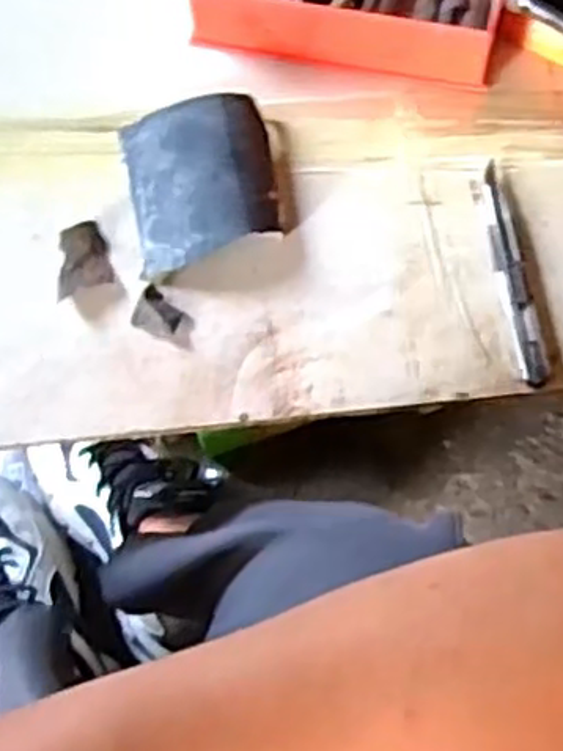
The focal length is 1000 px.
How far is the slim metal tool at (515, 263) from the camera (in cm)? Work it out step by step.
Opposite edges: (485, 165), (540, 388)
True span across the line of sight ≈ 14.3 cm
Span in the image = √((540 - 485)² + (388 - 165)²) = 230 px
Depth = focal length × true span / span in the image = 1000 × 14.3 / 230 = 62.2 cm
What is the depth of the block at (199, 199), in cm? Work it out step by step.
Opposite edges: (188, 99), (212, 252)
True span across the line of sight ≈ 9.8 cm
Span in the image = √((212 - 188)² + (252 - 99)²) = 155 px
Depth = focal length × true span / span in the image = 1000 × 9.8 / 155 = 63.2 cm
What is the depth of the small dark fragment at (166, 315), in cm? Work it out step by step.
Opposite edges: (136, 301), (193, 330)
True span across the line of sight ≈ 3.9 cm
Span in the image = √((193 - 136)² + (330 - 301)²) = 64 px
Depth = focal length × true span / span in the image = 1000 × 3.9 / 64 = 60.9 cm
